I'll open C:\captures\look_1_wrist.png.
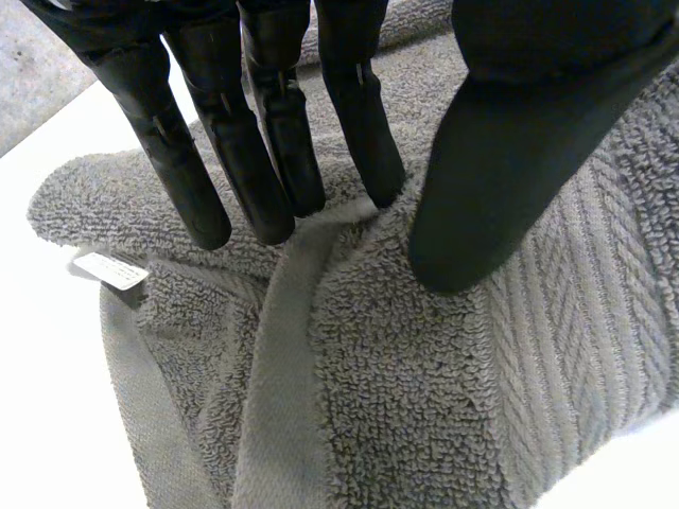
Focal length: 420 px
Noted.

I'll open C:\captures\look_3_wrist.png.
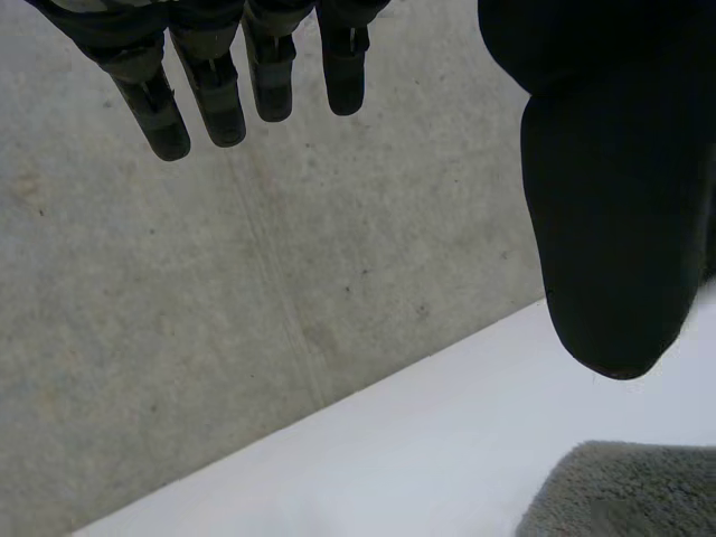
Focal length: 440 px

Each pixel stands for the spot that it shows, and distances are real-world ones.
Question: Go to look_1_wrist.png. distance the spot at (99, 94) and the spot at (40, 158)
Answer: 153 mm.

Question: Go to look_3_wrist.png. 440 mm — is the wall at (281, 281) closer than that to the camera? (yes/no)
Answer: No.

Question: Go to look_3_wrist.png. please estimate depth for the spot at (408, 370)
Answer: 688 mm.

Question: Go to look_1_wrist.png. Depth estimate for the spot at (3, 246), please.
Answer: 363 mm.

